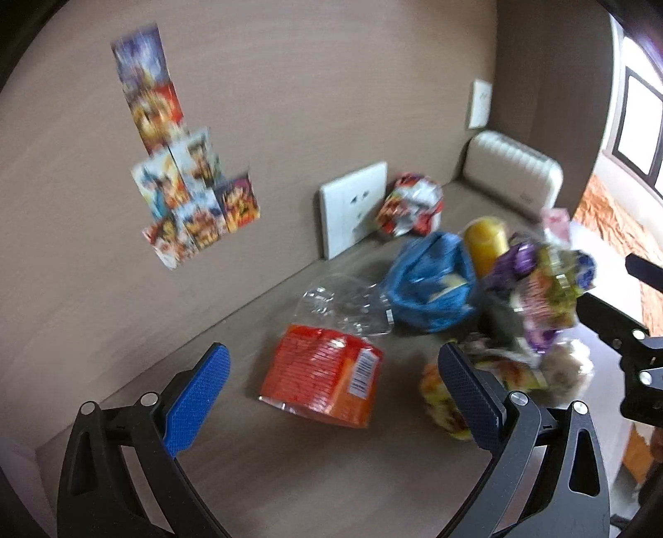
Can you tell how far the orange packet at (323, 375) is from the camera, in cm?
I'd estimate 14.8 cm.
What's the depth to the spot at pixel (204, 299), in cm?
About 20.2 cm from the camera.
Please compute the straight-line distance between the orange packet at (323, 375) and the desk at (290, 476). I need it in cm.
Close to 8.5 cm.
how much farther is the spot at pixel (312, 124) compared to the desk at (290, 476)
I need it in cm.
It's 3.4 cm deeper.
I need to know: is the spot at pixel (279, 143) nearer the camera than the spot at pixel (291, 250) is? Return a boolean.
true
